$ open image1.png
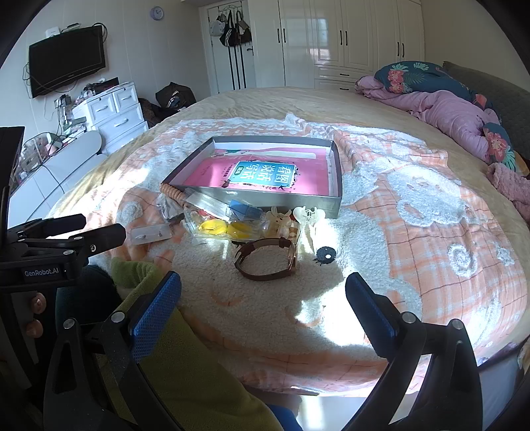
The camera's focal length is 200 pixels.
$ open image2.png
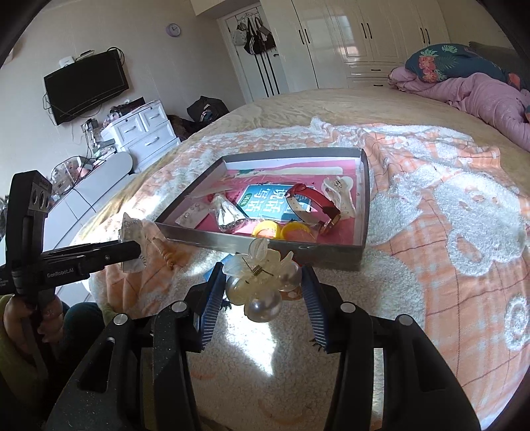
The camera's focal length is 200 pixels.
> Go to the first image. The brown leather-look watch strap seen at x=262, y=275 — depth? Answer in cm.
Around 22.1 centimetres
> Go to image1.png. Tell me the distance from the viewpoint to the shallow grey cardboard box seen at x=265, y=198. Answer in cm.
Around 29.3 centimetres
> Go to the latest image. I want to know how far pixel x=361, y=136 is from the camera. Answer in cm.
Around 38.9 centimetres
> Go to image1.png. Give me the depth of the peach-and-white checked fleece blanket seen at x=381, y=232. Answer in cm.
Around 24.9 centimetres
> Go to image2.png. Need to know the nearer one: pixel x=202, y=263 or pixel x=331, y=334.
Pixel x=331, y=334
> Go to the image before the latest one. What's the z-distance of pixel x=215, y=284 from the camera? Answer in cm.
Around 22.1 centimetres
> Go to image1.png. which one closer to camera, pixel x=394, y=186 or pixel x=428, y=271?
Pixel x=428, y=271
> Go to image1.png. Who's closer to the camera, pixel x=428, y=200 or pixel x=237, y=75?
Pixel x=428, y=200
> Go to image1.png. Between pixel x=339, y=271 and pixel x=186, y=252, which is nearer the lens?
Pixel x=339, y=271
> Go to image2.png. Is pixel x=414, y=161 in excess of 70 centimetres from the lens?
No
